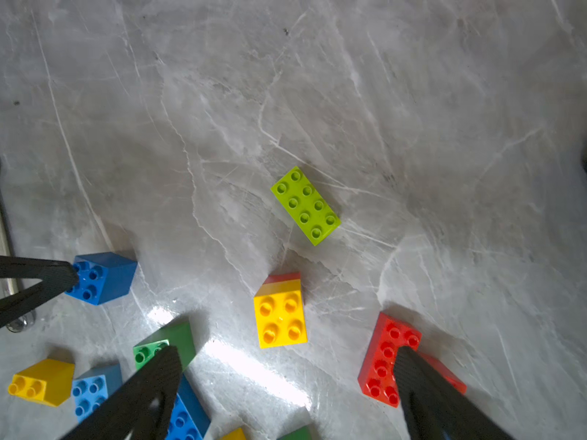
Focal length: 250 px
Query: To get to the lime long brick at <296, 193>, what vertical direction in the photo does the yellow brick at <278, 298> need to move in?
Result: Up
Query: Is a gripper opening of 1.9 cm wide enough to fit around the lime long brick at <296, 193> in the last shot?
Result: No
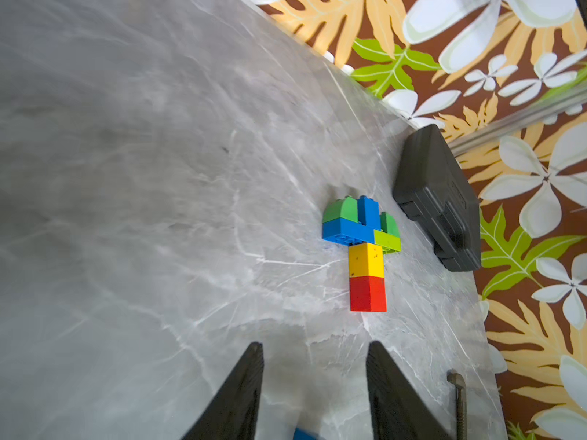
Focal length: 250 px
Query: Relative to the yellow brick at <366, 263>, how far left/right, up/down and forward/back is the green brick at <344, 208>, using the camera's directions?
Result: Left: 3 cm, then up: 6 cm, then back: 1 cm
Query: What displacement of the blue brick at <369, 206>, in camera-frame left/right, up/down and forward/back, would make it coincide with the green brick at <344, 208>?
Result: Left: 4 cm, then down: 0 cm, then back: 3 cm
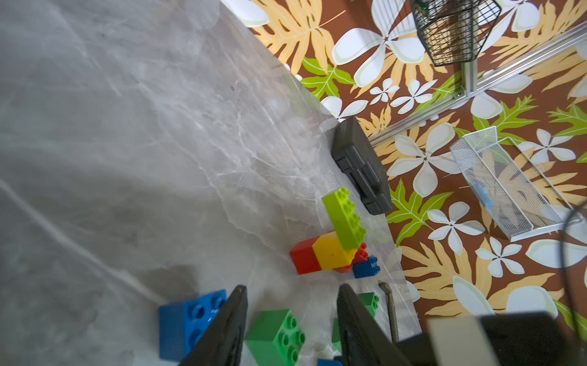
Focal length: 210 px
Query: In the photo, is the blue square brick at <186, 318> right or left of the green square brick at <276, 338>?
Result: Left
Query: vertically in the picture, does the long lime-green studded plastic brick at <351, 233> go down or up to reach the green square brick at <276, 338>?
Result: Down
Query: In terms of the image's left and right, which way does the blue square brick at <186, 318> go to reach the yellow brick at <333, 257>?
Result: Right
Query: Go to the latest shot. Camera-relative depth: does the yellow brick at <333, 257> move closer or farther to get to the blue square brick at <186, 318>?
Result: Closer
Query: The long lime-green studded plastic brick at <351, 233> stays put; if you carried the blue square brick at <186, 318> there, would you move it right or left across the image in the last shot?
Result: Right
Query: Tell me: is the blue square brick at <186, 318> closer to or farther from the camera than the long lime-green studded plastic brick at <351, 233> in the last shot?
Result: Closer
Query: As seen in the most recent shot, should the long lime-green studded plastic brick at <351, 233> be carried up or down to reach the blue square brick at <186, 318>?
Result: Down
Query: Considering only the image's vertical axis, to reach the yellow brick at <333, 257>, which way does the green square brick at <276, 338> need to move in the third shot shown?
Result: Up
